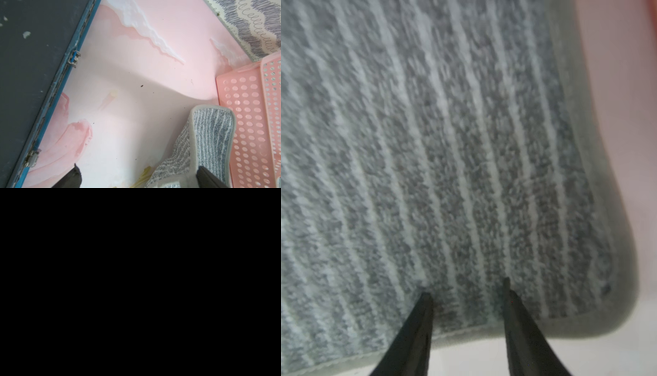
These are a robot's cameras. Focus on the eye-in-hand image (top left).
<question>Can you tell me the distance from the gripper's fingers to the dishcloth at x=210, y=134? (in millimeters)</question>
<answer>198 mm in a straight line.</answer>
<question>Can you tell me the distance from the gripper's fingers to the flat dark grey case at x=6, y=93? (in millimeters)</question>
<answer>114 mm in a straight line.</answer>
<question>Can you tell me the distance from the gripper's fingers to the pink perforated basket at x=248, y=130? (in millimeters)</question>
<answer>279 mm in a straight line.</answer>
